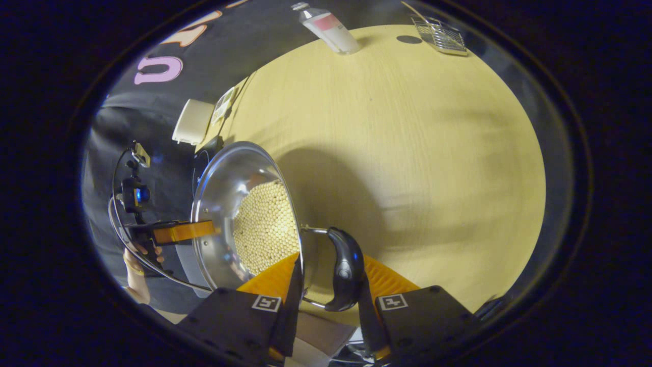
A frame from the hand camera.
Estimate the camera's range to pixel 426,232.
0.161 metres.
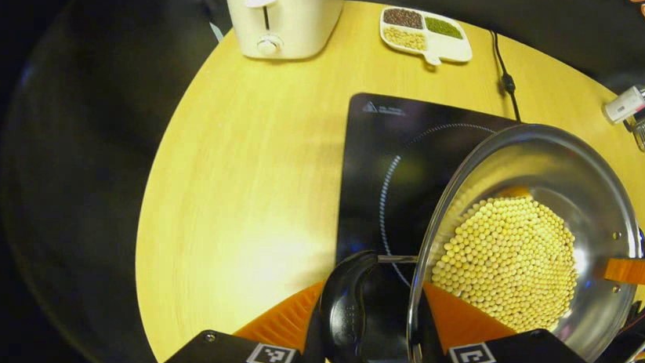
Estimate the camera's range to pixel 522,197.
0.158 metres.
